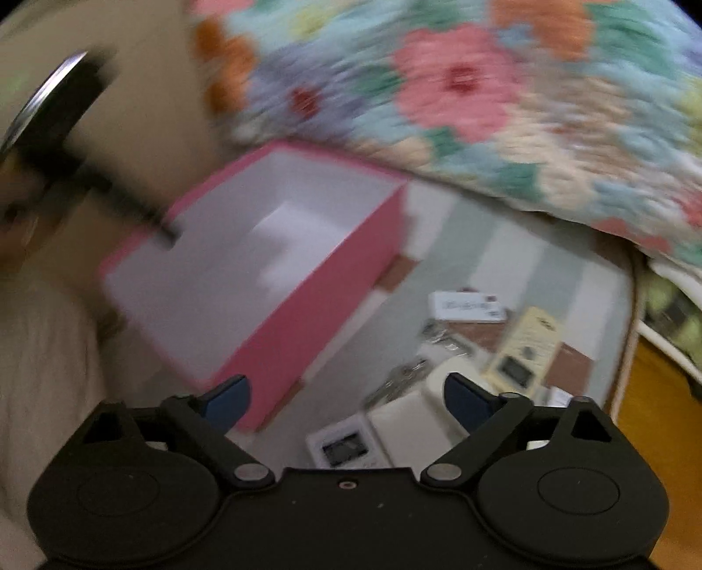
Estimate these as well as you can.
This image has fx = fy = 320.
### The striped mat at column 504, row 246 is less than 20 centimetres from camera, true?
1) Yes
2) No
2)

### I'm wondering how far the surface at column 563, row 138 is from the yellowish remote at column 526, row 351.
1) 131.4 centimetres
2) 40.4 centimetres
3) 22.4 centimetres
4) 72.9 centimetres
3)

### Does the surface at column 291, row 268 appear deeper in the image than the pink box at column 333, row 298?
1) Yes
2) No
1)

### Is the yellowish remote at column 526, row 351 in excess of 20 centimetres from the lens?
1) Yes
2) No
1)

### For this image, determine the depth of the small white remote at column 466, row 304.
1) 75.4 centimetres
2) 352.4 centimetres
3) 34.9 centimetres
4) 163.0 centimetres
3)

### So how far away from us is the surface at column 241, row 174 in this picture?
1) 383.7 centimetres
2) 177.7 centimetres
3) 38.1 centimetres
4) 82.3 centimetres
3)

